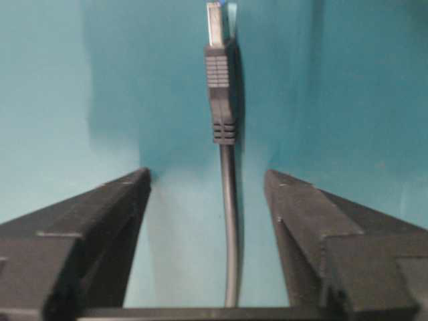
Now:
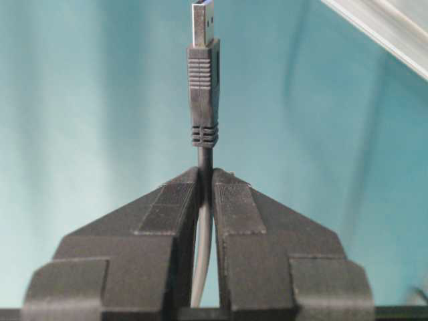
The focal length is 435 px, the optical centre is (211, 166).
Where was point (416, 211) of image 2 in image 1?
out of view
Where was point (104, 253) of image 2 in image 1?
on the gripper
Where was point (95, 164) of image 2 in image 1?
out of view
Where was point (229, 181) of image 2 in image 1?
on the gripper
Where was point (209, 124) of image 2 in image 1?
moved
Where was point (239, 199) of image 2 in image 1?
on the gripper
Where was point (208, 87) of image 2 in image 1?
moved
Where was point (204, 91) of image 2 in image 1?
moved
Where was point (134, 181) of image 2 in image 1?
out of view
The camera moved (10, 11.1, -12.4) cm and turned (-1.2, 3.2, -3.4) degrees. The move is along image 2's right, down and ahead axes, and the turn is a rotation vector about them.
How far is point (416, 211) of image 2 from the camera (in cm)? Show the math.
Same point in image 1: out of view, so can't triangulate
Depth: about 35.4 cm
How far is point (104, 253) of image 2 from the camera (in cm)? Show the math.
Same point in image 1: it moves with the camera, so can't triangulate
Depth: about 7.7 cm
